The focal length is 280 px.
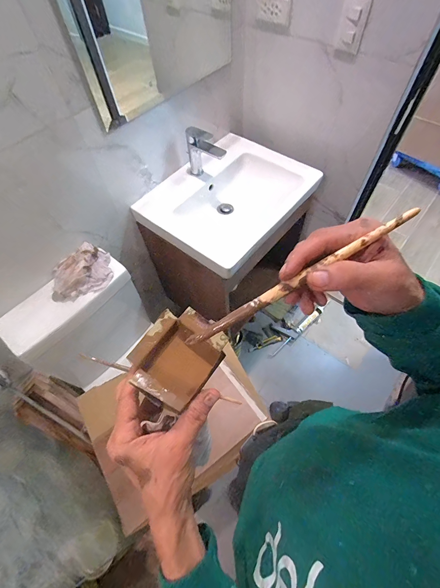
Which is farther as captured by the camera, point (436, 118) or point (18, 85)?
point (436, 118)

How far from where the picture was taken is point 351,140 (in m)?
1.080

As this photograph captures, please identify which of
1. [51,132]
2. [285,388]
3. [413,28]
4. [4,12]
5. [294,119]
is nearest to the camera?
[4,12]

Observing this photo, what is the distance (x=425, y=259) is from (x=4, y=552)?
2720 millimetres

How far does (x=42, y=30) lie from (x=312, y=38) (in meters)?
0.719

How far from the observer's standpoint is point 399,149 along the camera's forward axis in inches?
91.18

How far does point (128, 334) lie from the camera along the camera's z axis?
1.229m

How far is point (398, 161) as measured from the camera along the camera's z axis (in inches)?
89.39

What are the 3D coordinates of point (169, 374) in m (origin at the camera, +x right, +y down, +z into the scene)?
(-0.050, 0.080, 0.283)

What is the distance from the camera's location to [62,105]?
659 mm

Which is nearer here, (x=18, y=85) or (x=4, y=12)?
(x=4, y=12)

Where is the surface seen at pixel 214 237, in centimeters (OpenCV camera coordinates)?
(-2.2, -22.3, 112.3)

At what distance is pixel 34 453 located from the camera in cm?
109.4

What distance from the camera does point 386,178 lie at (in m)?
2.310

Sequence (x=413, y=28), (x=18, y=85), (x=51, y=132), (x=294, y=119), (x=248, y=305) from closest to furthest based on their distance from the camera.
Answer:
(x=248, y=305) < (x=18, y=85) < (x=51, y=132) < (x=413, y=28) < (x=294, y=119)

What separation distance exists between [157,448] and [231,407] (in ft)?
2.346

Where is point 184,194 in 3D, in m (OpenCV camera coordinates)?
(-0.132, -0.369, 1.063)

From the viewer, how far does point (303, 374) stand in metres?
1.592

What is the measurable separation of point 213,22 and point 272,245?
2.686ft

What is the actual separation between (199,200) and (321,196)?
54.5 cm

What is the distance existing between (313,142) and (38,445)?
64.17 inches

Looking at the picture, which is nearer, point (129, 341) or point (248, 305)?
point (248, 305)

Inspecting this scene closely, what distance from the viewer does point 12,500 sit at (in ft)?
3.915
